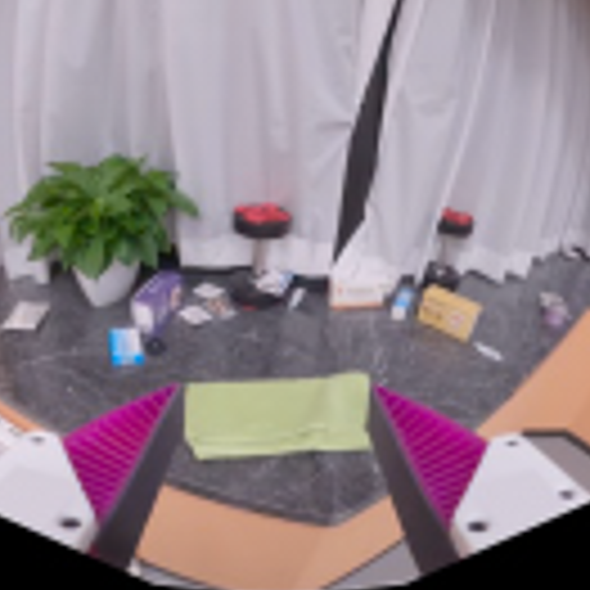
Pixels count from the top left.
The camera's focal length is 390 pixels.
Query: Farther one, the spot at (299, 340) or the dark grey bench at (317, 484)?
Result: spot at (299, 340)
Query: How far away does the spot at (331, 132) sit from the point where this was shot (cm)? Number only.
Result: 94.6
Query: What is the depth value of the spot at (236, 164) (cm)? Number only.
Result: 101.2
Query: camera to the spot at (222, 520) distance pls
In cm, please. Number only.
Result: 56.4
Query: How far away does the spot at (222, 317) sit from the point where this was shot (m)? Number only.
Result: 1.067
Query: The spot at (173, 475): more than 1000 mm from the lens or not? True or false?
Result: false
